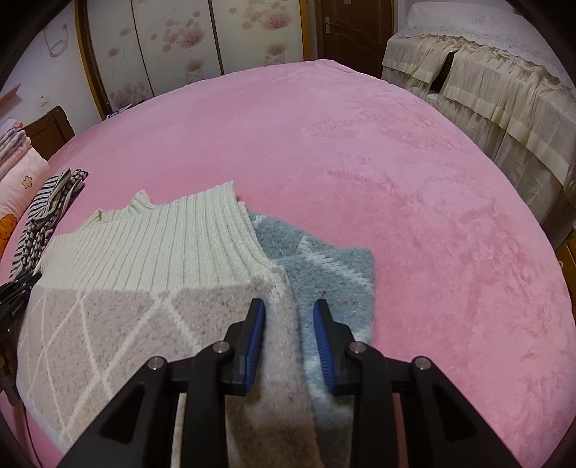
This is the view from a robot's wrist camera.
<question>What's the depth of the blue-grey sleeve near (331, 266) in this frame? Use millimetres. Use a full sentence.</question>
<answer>The blue-grey sleeve near (331, 266) has a depth from the camera of 128 millimetres.</answer>
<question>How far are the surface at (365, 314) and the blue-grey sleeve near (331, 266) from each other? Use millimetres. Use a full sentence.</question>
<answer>distance from the surface at (365, 314) to the blue-grey sleeve near (331, 266) is roughly 35 millimetres</answer>
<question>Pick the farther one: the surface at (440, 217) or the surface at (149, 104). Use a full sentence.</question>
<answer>Between the surface at (440, 217) and the surface at (149, 104), the more distant from the lens is the surface at (149, 104).</answer>
